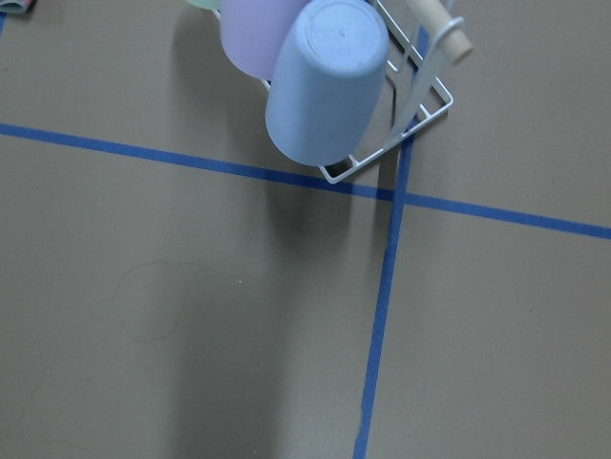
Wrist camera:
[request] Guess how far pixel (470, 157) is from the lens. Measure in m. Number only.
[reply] 0.406
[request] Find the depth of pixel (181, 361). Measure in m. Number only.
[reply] 0.378
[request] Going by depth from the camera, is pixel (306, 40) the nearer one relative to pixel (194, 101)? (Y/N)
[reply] Y
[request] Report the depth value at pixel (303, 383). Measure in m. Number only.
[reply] 0.376
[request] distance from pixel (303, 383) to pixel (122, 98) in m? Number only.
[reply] 0.306
